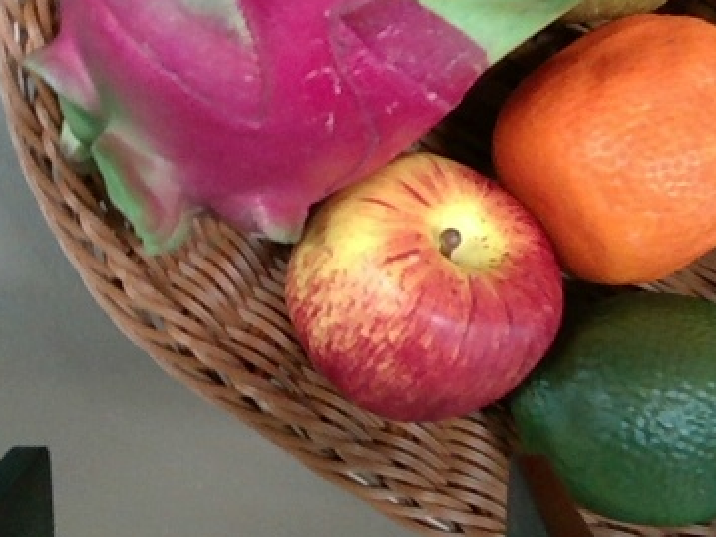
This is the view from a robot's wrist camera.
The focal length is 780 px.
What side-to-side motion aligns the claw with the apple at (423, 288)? Around 3.3 cm right.
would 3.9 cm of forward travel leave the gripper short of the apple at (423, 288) no
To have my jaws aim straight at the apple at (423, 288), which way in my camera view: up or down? Shift up.
